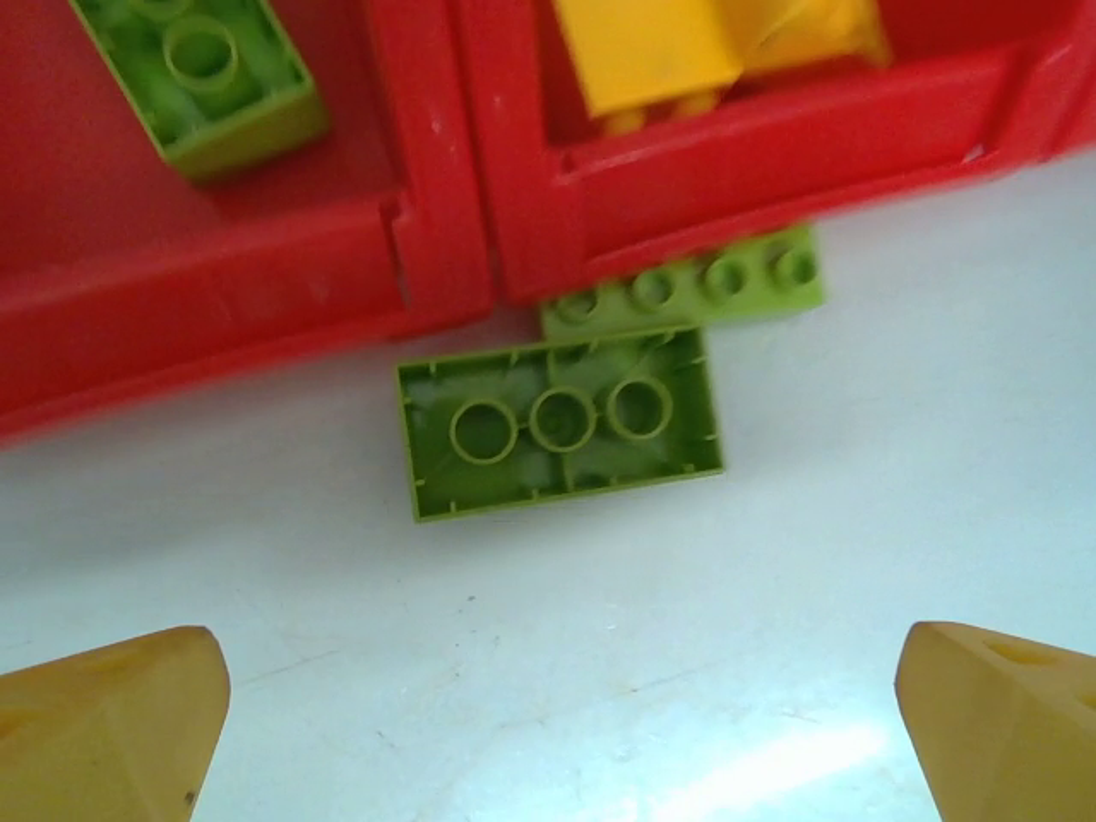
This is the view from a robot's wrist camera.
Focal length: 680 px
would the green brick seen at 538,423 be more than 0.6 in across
Yep.
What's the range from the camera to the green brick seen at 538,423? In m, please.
Roughly 0.137 m from the viewpoint.
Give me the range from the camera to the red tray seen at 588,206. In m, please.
It's about 0.119 m away.
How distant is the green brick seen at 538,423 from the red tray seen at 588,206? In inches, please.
It comes to 1.7 in.
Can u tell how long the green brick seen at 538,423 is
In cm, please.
Somewhere around 6.3 cm.
